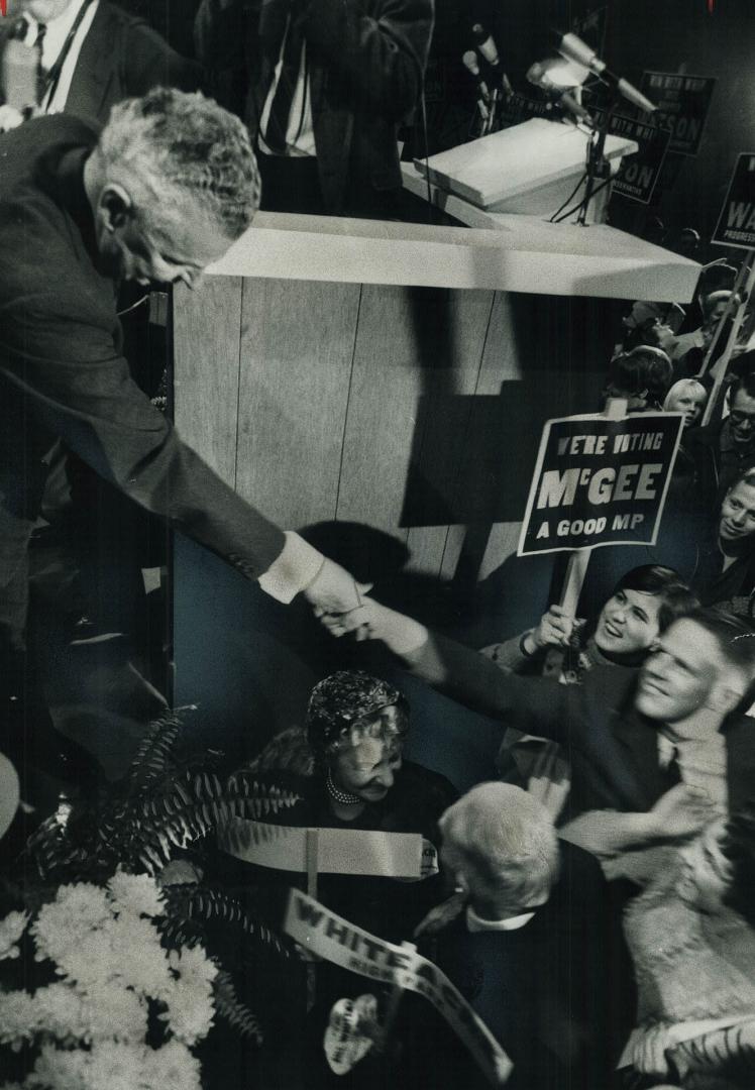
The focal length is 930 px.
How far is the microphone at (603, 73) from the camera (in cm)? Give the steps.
Edges: (560, 39), (656, 107)
Physical size across the view: about 26.2 cm
Apparent size = sqrt((656 - 560)^2 + (107 - 39)^2) = 118 px
Distance = focal length * physical size / apparent size = 930 * 26.2 / 118 = 206.5 cm
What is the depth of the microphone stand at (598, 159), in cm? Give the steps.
Edges: (611, 92), (580, 225)
Physical size across the view: about 31.3 cm
Apparent size = sqrt((611 - 580)^2 + (225 - 92)^2) = 137 px
Distance = focal length * physical size / apparent size = 930 * 31.3 / 137 = 212.5 cm
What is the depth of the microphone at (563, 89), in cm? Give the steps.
Edges: (561, 60), (561, 121)
Physical size across the view: about 13.6 cm
Apparent size = 121 - 60 = 61 px
Distance = focal length * physical size / apparent size = 930 * 13.6 / 61 = 207.3 cm
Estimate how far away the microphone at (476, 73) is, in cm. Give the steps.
Edges: (468, 50), (485, 99)
Physical size across the view: about 11.3 cm
Apparent size = sqrt((485 - 468)^2 + (99 - 50)^2) = 52 px
Distance = focal length * physical size / apparent size = 930 * 11.3 / 52 = 202.1 cm
